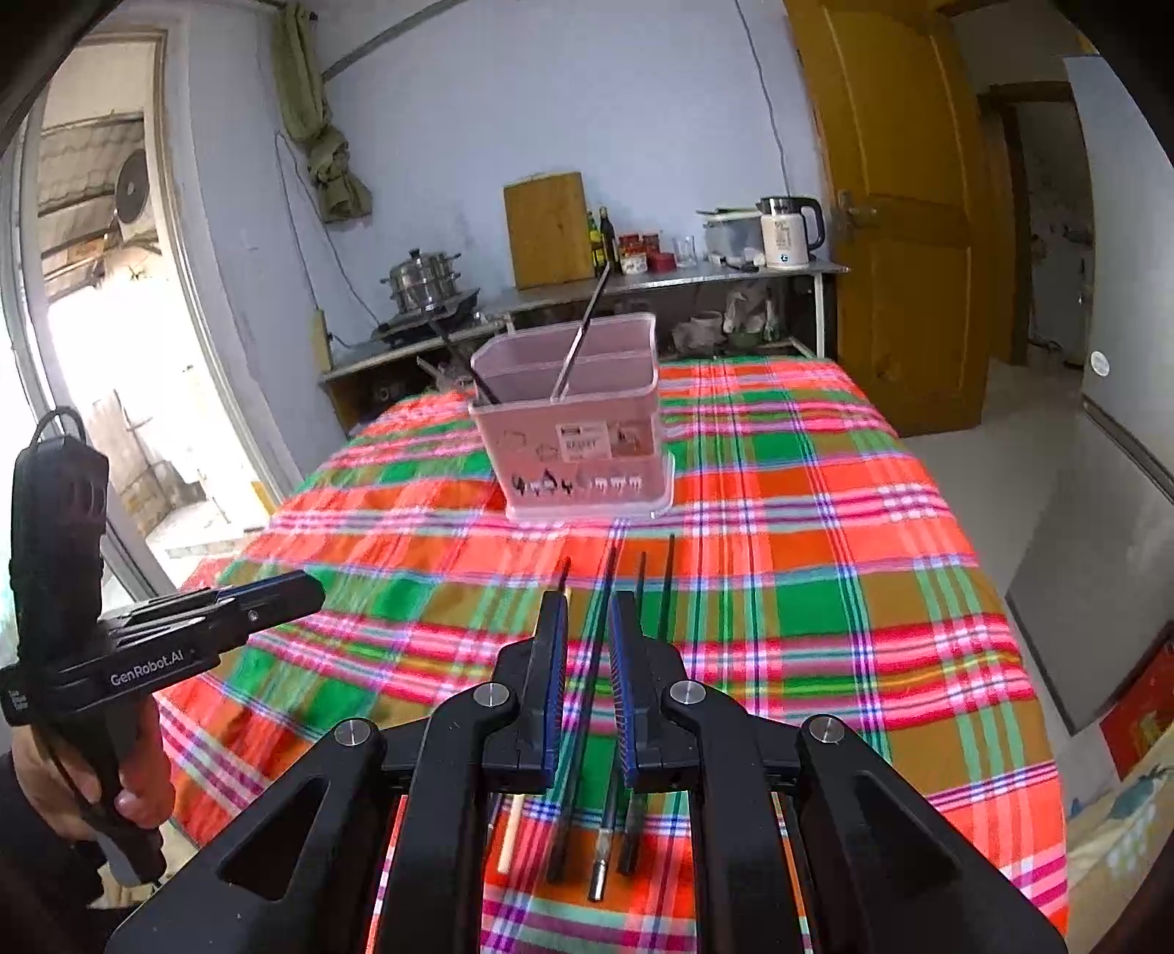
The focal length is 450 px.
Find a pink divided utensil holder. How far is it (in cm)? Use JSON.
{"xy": [585, 455], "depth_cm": 34.7}
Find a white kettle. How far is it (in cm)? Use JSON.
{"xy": [789, 246], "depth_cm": 112.7}
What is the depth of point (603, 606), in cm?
29.5
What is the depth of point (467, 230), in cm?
157.0
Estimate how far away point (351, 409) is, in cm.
157.6
